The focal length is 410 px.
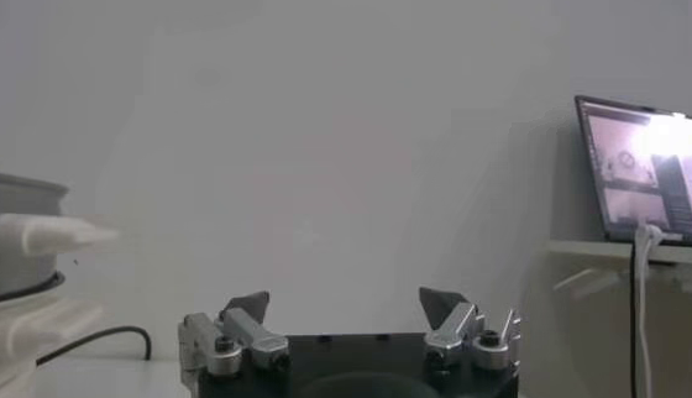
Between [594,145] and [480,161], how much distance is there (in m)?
0.200

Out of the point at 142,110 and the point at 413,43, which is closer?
the point at 142,110

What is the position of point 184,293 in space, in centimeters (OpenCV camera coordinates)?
(-23.7, 13.9, 58.6)

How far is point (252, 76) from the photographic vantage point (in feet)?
2.031

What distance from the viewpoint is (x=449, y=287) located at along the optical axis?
0.686m

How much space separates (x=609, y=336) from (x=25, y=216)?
2.885ft

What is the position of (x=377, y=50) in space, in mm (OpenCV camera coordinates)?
(51, -241, 670)

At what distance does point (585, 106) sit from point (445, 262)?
0.376 meters

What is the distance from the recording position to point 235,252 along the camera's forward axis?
0.606m

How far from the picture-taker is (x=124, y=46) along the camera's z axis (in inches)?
22.63

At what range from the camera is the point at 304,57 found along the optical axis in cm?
64.0

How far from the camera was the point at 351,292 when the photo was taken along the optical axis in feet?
2.117

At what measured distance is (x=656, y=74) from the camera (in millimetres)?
813

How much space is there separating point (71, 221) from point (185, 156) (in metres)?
0.331

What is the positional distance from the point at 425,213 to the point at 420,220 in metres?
0.015

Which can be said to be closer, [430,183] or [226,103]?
[226,103]

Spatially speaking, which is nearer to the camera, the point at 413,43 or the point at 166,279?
the point at 166,279

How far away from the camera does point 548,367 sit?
72.5cm

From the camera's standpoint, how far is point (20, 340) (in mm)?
233

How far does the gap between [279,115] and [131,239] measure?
0.283m

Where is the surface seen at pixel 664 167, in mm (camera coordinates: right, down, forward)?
(569, -56, 738)
